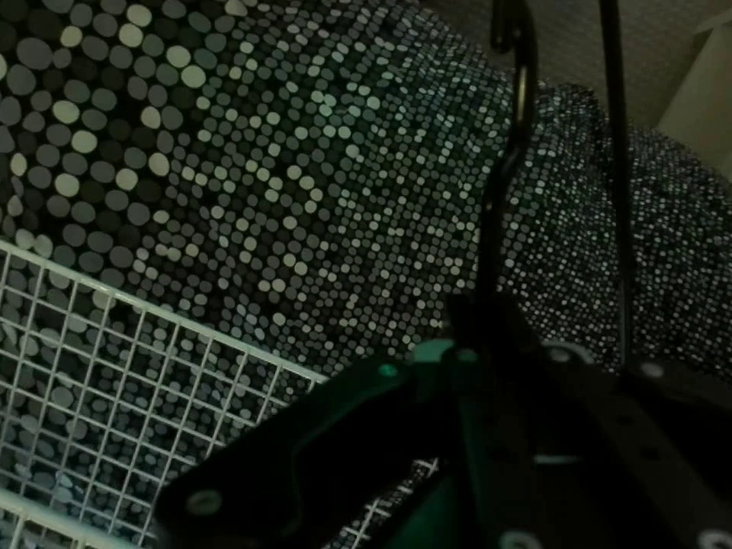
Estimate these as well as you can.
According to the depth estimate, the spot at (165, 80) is 21 in from the camera.
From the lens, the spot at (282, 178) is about 21 in away.
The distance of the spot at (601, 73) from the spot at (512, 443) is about 49 in.
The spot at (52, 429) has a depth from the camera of 25 in.
